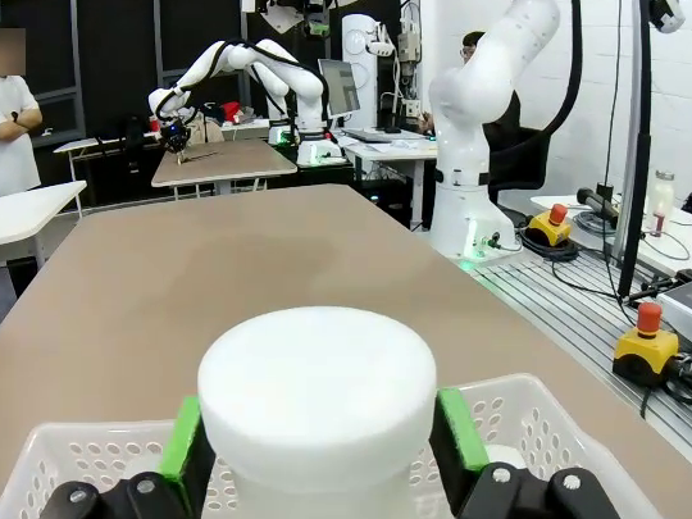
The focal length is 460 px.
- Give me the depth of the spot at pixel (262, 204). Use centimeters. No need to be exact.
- It's about 90 centimeters away.
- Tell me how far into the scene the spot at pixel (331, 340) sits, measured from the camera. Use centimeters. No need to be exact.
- Somewhere near 12 centimeters.
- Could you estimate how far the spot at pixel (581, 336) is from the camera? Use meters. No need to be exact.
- That's 0.69 meters.
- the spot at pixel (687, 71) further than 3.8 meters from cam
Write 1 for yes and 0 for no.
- 0
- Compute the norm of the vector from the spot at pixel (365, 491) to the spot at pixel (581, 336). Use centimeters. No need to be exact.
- Roughly 71 centimeters in a straight line.
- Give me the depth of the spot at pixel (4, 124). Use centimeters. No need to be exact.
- The spot at pixel (4, 124) sits about 184 centimeters away.
